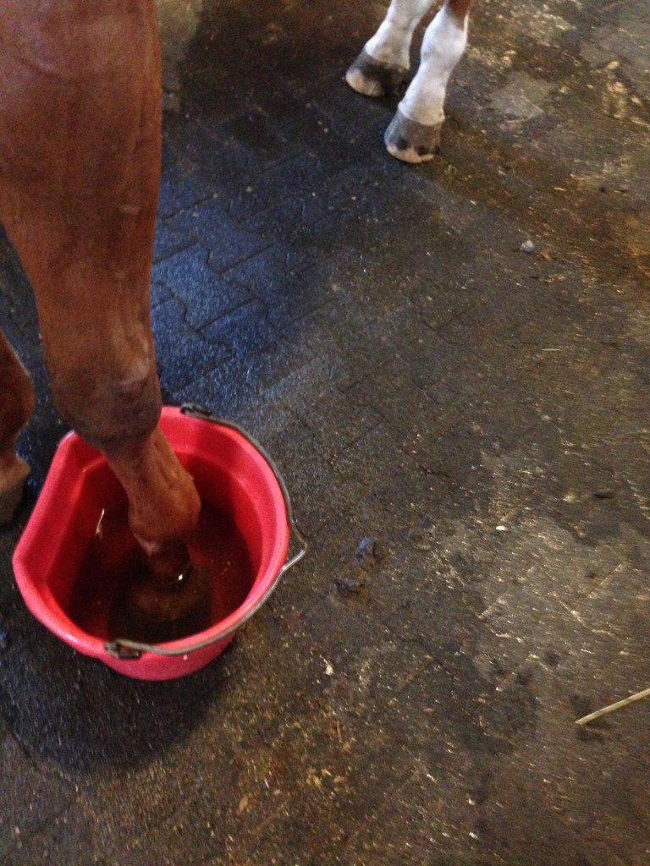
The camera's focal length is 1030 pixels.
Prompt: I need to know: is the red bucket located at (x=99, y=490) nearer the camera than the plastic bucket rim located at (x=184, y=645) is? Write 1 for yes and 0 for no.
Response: 0

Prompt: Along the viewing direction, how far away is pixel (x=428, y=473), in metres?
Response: 1.423 m

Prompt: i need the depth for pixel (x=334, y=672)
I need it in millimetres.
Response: 1228 mm

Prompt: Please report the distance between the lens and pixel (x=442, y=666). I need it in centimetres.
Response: 125.1 cm

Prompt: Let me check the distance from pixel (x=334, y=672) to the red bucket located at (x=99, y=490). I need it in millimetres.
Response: 354 mm

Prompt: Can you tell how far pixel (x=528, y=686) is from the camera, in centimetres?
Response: 125.2 cm

